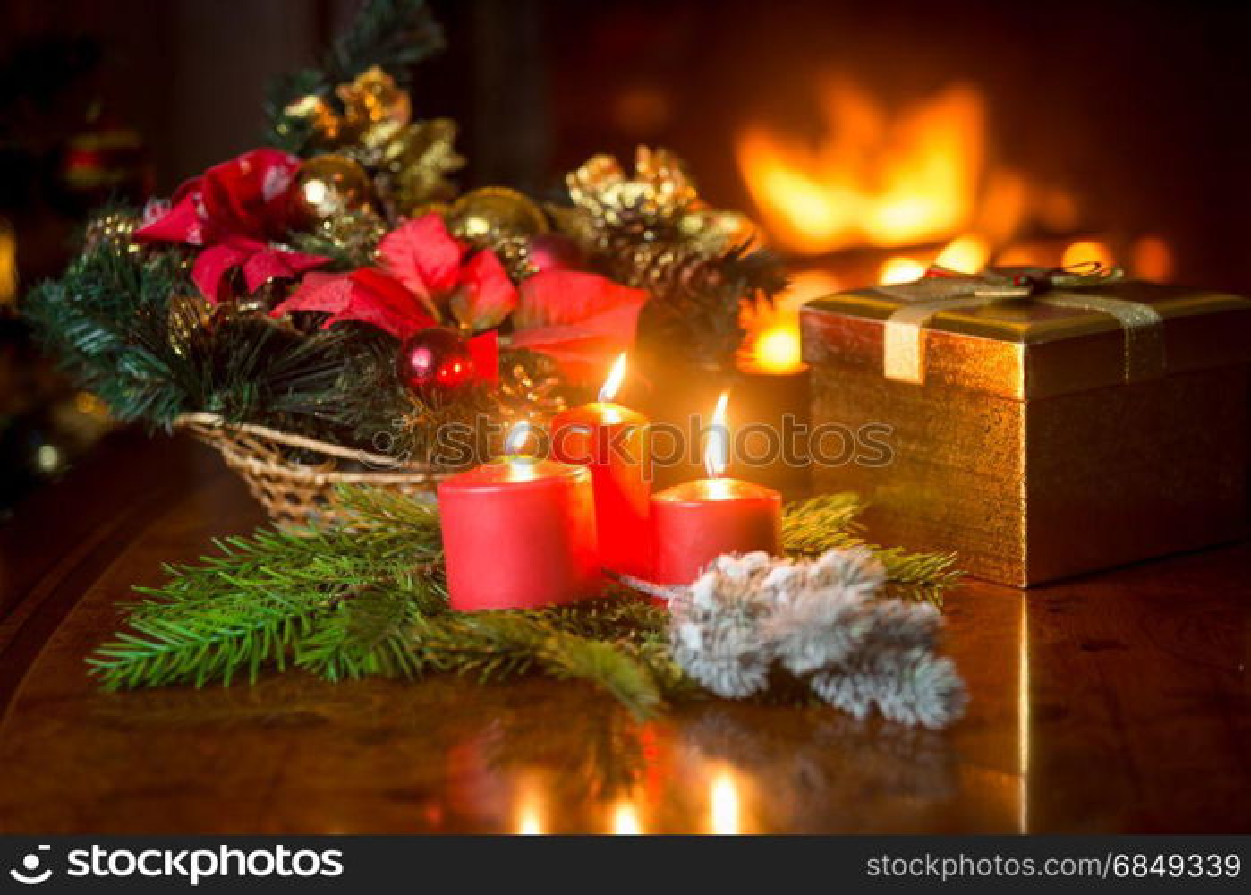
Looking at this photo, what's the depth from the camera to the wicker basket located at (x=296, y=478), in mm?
1258
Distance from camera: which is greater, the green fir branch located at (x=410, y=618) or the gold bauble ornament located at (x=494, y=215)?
gold bauble ornament
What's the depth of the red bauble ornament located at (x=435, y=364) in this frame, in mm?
1193
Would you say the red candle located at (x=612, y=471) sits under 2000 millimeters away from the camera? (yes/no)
yes
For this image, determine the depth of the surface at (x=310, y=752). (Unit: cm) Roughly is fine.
102
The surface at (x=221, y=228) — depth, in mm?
1318
